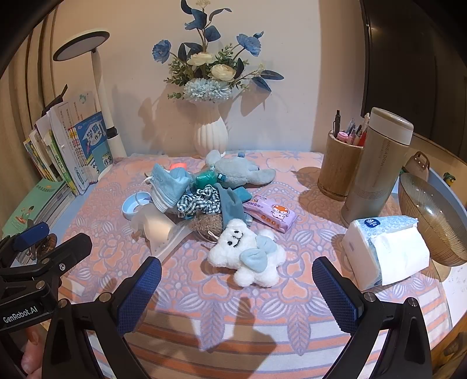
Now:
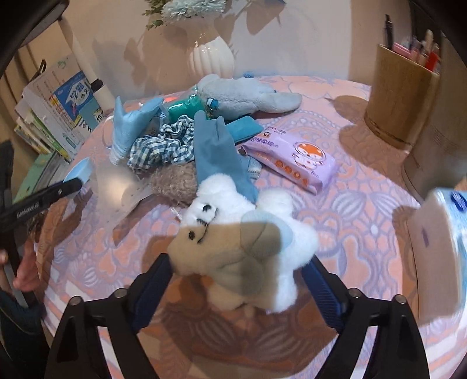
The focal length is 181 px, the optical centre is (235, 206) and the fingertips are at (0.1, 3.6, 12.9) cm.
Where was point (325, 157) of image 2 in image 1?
[289, 212]
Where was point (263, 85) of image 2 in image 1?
[250, 163]
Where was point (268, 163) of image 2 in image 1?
[257, 216]
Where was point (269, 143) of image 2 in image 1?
[258, 205]
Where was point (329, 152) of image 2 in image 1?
[292, 209]
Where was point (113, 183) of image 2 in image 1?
[156, 223]
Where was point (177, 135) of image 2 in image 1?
[208, 197]
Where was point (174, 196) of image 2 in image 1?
[209, 232]
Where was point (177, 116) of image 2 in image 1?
[203, 184]
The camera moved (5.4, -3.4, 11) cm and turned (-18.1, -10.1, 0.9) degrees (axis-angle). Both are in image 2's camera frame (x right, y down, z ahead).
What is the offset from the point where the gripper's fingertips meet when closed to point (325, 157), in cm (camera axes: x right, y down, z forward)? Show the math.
In image 1: (289, 212)
Lens distortion: too large to triangulate
Depth by eye ≈ 13.7 cm
Right of the camera ≈ 7.8 cm
Down from the camera ≈ -4.2 cm
Offset = (right, down, depth) - fingertips = (7.8, -4.2, 13.7) - (0.1, 3.6, 12.9) = (7.7, -7.8, 0.8) cm
Between the fingers? no
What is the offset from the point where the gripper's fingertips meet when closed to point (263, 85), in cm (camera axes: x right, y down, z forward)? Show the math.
In image 1: (250, 163)
Lens distortion: too large to triangulate
Depth by eye ≈ 20.6 cm
Right of the camera ≈ 3.9 cm
Down from the camera ≈ -16.7 cm
Offset = (right, down, depth) - fingertips = (3.9, -16.7, 20.6) - (0.1, 3.6, 12.9) = (3.8, -20.3, 7.7) cm
Between the fingers? no
